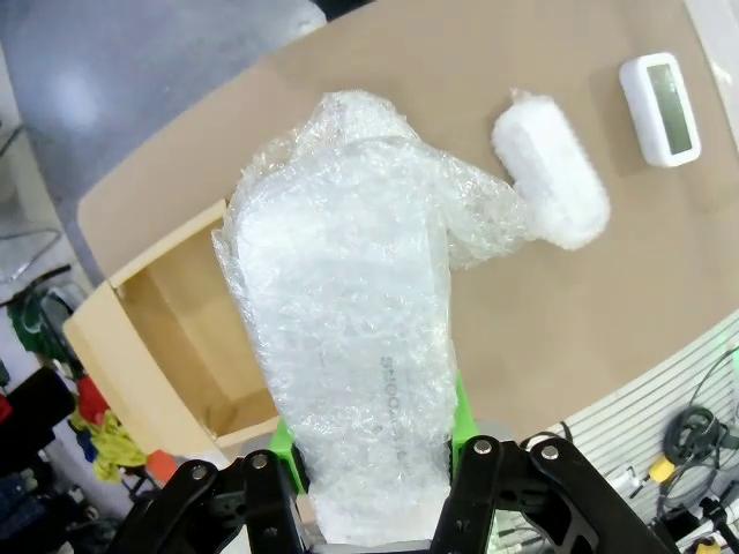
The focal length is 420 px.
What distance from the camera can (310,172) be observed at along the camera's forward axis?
92 millimetres

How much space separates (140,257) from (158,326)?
0.107 m

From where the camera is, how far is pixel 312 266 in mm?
95

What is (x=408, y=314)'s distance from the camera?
99mm

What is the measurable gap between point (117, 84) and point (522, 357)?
5.283 feet

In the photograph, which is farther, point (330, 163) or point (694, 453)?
point (694, 453)

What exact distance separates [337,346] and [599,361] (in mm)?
532

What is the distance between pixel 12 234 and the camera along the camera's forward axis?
4.593 ft

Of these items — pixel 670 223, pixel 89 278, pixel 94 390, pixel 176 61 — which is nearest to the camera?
pixel 670 223

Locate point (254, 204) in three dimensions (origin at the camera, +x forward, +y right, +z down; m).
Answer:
(0.092, -0.027, -0.018)

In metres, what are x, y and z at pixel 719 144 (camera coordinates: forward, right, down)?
(0.420, 0.487, -0.196)

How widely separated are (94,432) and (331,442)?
1738 millimetres

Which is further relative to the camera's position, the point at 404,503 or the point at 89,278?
the point at 89,278

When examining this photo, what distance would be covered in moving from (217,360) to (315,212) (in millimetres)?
490

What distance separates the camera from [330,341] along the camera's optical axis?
102 millimetres

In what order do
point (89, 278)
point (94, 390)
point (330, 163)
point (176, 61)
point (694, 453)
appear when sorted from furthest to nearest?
point (89, 278) → point (94, 390) → point (176, 61) → point (694, 453) → point (330, 163)

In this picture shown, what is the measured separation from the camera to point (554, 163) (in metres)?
0.369

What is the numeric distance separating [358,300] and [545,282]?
17.52 inches

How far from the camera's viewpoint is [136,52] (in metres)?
1.217

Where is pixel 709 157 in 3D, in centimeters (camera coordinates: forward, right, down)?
(42.7, 46.4, -17.5)

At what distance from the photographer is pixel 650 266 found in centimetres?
47.6

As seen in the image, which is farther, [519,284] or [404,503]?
[519,284]

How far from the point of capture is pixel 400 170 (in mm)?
91
